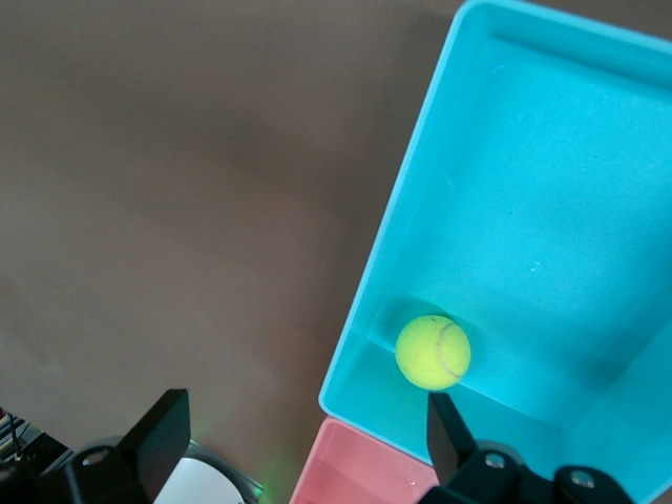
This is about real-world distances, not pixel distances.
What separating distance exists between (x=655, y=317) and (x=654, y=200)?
0.315 feet

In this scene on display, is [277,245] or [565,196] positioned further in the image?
[277,245]

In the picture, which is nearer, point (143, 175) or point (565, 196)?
point (565, 196)

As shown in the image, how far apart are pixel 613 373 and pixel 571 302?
0.248 feet

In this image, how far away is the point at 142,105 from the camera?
41.3 centimetres

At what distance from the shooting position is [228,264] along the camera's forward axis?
0.456 metres

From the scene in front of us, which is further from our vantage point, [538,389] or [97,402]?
[97,402]

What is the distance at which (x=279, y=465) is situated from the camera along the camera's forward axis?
57.7 centimetres

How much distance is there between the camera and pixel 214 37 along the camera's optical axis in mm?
355

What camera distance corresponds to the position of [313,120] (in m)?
0.352

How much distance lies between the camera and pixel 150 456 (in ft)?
0.389

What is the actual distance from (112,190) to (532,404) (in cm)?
51.2

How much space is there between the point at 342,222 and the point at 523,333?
19.0 cm

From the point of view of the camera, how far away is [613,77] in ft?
0.866

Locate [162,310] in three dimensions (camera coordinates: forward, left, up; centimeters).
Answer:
(53.3, 23.2, -7.5)

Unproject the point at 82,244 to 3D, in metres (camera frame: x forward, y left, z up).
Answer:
(0.540, 0.343, 0.013)

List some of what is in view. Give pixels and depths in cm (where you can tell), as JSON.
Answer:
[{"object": "pink bin", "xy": [358, 466], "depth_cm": 51.3}, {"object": "blue bin", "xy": [390, 253]}, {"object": "ball", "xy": [434, 351], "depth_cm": 34.2}]

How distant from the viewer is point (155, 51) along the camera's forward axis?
0.382 meters
